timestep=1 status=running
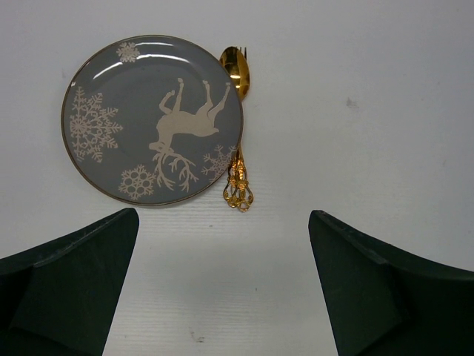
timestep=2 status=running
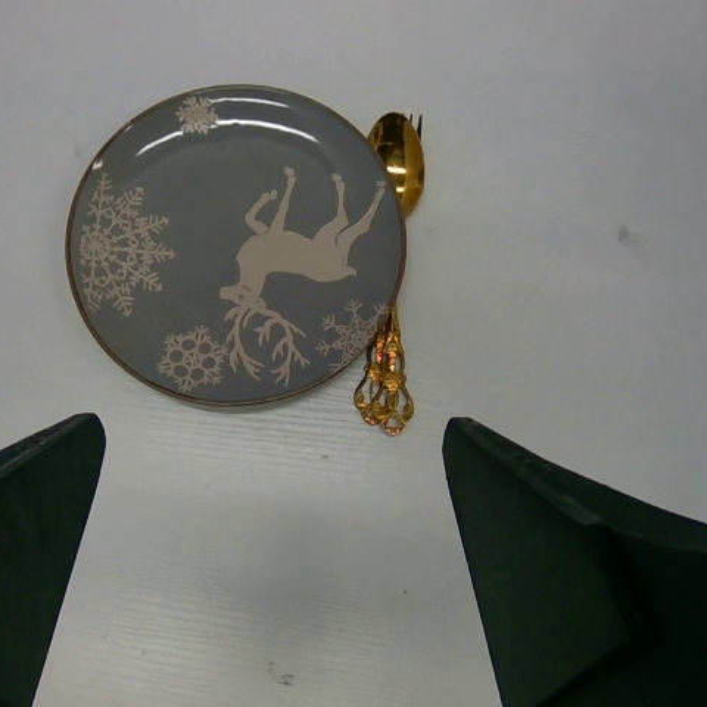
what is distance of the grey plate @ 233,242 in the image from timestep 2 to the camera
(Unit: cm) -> Somewhere near 37.4 centimeters.
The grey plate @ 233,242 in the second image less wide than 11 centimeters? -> No
